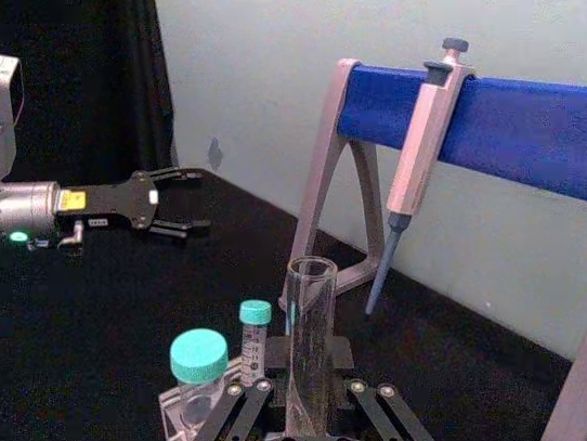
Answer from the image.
[request] What depth does the camera see the tube seen at 311,334 at, in metres? Answer in a sentence.
[reply] That's 0.141 metres.
[request] farther from camera: the spot at pixel 114,430 than the spot at pixel 467,171?
[reply] nope
[request] The spot at pixel 194,301 or the spot at pixel 522,43, which one's closer? Tell me briefly.
[reply] the spot at pixel 522,43
